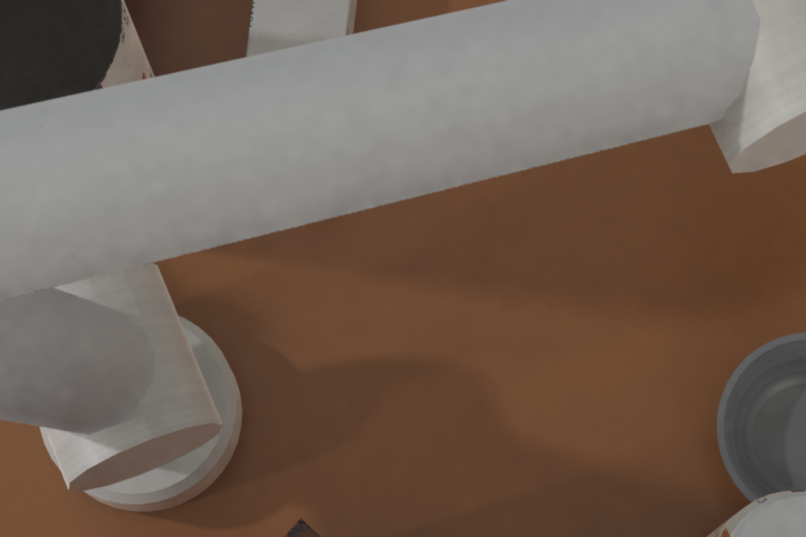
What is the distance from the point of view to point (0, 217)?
21.34 inches

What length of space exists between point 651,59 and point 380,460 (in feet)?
1.165

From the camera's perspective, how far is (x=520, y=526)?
3.007 ft

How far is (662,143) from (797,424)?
14.1 centimetres

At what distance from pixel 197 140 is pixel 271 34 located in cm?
37.4

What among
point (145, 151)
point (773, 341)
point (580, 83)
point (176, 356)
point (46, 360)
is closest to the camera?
point (145, 151)

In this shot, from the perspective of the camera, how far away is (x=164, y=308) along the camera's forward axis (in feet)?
2.698

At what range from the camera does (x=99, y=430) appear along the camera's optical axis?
0.795 meters

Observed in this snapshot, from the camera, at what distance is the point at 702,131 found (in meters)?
0.956

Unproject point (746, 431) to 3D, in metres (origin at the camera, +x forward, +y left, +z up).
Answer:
(0.918, -0.149, -0.071)

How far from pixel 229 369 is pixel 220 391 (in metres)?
0.011

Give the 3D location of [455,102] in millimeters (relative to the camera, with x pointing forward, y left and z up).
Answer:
(587, -15, 46)

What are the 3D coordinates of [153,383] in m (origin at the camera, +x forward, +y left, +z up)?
(0.801, 0.095, -0.044)

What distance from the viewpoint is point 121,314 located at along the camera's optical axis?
80.5cm

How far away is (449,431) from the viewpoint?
926mm

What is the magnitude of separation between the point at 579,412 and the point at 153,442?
0.702 feet

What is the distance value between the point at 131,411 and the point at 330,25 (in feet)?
0.725

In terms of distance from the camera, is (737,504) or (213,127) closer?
(213,127)

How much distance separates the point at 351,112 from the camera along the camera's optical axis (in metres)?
0.576

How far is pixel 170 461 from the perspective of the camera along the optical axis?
854 mm

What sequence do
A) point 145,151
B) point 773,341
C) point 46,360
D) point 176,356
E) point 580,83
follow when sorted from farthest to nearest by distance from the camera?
point 773,341, point 176,356, point 46,360, point 580,83, point 145,151

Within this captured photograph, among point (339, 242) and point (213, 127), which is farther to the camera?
point (339, 242)
